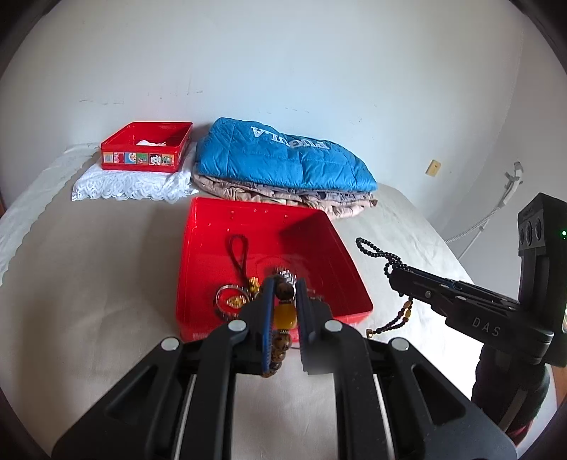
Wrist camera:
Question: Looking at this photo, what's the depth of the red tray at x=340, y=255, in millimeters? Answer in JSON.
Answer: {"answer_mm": 363}

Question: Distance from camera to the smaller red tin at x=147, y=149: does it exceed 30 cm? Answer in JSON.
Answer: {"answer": true}

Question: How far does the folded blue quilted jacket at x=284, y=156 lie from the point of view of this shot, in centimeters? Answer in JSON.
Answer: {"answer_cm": 50.2}

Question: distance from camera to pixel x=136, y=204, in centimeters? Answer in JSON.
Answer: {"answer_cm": 38.0}

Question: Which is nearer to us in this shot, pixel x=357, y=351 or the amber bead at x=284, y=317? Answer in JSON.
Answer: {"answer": "pixel x=357, y=351"}

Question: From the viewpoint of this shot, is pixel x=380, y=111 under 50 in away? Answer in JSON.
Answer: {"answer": true}

